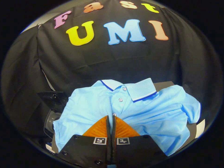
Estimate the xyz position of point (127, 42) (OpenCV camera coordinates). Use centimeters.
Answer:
(14.3, -44.1, 59.8)

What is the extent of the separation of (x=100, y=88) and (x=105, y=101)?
0.071m

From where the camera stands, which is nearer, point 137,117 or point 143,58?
point 137,117

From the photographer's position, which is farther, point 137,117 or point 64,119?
point 64,119

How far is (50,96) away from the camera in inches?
13.21

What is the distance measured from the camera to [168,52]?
57.8 cm

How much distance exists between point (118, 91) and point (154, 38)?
0.729 meters

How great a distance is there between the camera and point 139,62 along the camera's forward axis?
0.702 metres

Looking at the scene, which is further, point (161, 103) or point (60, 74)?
point (60, 74)

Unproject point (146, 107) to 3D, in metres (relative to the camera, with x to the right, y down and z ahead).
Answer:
(0.077, 0.060, 0.153)

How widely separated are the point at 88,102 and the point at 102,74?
2.129 feet

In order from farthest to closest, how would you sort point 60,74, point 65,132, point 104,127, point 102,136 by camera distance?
1. point 60,74
2. point 65,132
3. point 104,127
4. point 102,136

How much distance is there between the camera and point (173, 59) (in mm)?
614

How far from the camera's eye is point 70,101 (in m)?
0.231

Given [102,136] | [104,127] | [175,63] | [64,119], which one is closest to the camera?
[102,136]

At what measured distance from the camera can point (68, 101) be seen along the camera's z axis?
232 millimetres

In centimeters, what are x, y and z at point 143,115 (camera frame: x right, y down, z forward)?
(6.8, 7.7, 14.3)

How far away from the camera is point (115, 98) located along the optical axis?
204 mm

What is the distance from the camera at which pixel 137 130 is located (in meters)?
0.110

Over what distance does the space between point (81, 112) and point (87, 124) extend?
4.8 centimetres

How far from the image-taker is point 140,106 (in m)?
0.164

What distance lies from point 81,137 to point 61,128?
0.143m

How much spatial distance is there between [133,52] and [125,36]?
0.649 ft
